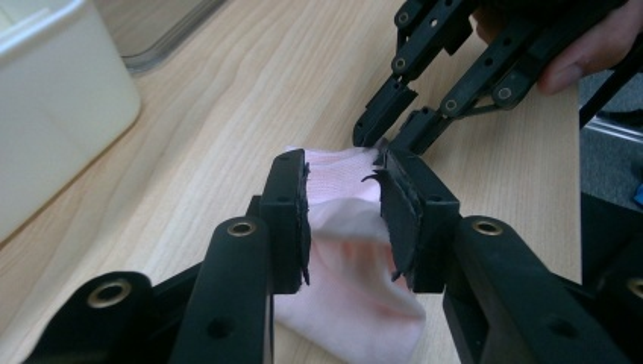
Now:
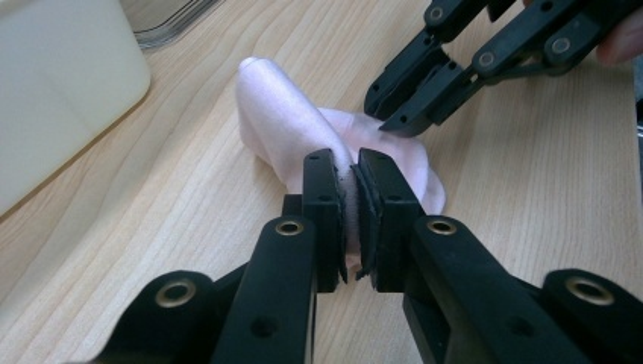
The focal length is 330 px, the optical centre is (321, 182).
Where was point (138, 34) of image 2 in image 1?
[127, 59]
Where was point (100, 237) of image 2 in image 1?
[100, 255]
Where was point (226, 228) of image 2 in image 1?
hidden
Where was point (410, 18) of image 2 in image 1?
[382, 41]
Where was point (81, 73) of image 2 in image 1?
[77, 105]
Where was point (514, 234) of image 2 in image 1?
hidden
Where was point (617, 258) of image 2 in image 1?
[557, 260]
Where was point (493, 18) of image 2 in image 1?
[451, 53]
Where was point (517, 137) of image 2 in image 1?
[476, 153]
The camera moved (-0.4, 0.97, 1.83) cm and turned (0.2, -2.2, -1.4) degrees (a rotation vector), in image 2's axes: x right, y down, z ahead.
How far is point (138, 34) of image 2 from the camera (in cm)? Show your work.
Same point in image 1: (127, 59)
Lens distortion: small
Without the rotation = (127, 59) rotated by (-0.2, 2.2, 1.4) degrees = (147, 58)
Disparity in y = 58 − 34 = 24 px
Pixels from centre = 58 − 182 = -124 px
Depth = (focal length × move down − pixels from centre × move ahead) / disparity = (330 × 0.97 − (-124) × 1.83) / 24 = (320.1 − (-226.92)) / 24 = 547.02 / 24 = 22.8 cm
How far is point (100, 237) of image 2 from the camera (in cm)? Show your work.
Same point in image 1: (100, 255)
Lens distortion: small
Without the rotation = (100, 255) rotated by (-0.2, 2.2, 1.4) degrees = (116, 249)
Disparity in x = 116 − 100 = 16 px
Pixels from centre = 116 − 321 = -205 px
Depth = (focal length × move right − pixels from centre × move ahead) / disparity = (330 × (-0.4) − (-205) × 1.83) / 16 = (-132 − (-375.15)) / 16 = 243.15 / 16 = 15.2 cm
